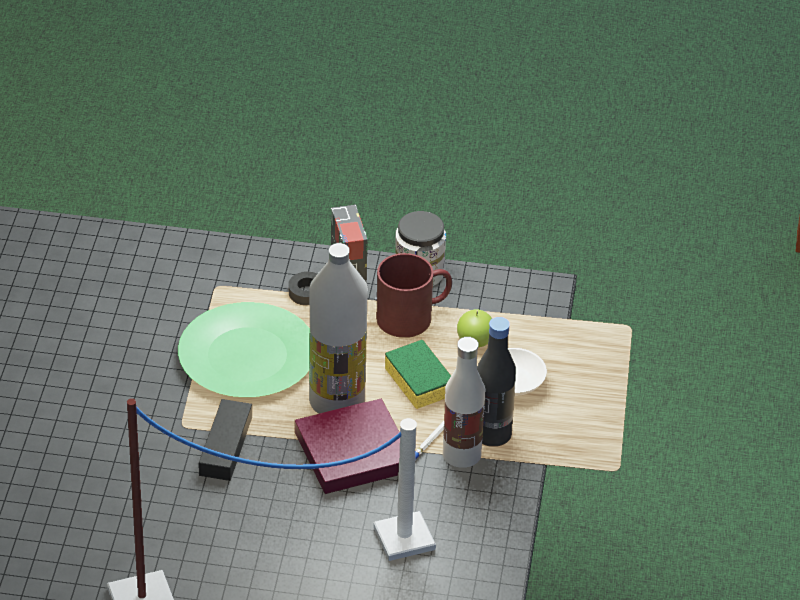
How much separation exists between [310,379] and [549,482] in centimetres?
101.7

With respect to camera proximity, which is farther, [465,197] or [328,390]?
[465,197]

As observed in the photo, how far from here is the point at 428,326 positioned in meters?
4.644

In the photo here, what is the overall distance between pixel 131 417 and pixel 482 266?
0.984 m

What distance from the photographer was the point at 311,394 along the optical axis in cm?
448.9

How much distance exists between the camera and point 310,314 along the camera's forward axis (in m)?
4.382

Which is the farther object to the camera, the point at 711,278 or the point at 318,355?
the point at 711,278

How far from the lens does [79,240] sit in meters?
4.783

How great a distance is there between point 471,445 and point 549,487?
99.9cm

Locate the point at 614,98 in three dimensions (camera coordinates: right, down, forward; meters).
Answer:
(0.461, -0.433, 6.219)

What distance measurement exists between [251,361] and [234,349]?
3.9 cm

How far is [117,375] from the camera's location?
4.551 metres

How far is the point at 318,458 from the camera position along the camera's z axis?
4387 millimetres

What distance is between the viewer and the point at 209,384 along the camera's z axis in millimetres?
4518

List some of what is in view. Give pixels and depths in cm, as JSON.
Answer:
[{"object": "block", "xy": [226, 439], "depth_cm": 440.9}, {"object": "mug", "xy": [407, 294], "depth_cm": 456.4}]

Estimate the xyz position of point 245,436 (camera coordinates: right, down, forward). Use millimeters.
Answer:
(-237, 210, 4452)

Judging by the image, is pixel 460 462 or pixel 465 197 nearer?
pixel 460 462

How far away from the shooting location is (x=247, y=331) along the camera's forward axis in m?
4.624
